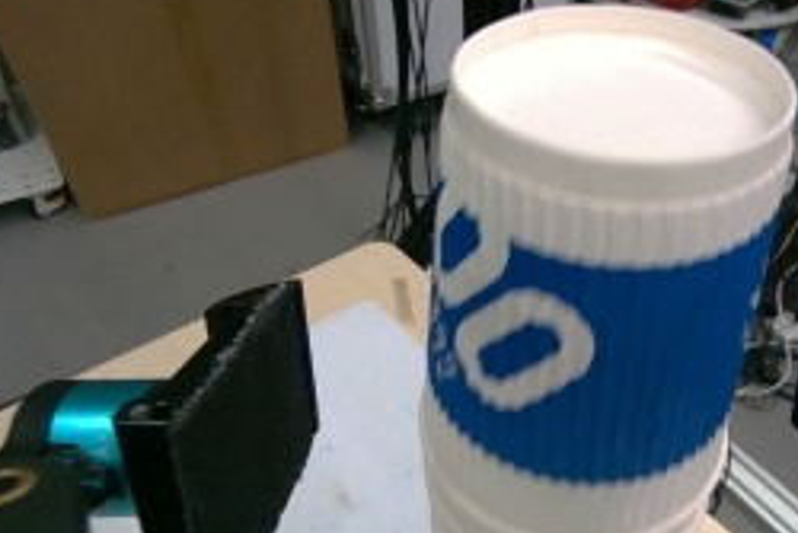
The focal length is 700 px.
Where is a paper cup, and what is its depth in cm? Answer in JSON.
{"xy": [617, 126], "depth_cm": 10.5}
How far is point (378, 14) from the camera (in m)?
1.794
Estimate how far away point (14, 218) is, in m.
1.763
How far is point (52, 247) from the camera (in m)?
1.686
